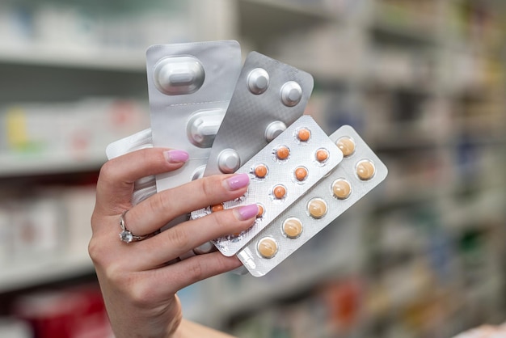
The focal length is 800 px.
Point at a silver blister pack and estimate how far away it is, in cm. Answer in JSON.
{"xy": [280, 176], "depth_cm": 45.7}
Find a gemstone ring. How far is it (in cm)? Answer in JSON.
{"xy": [128, 233], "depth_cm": 43.1}
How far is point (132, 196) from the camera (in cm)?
45.0
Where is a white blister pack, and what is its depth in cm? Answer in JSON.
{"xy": [316, 204], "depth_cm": 45.5}
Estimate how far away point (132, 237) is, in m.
0.43
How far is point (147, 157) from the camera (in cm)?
42.9
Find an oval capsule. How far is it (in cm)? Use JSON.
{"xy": [179, 75], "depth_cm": 43.8}
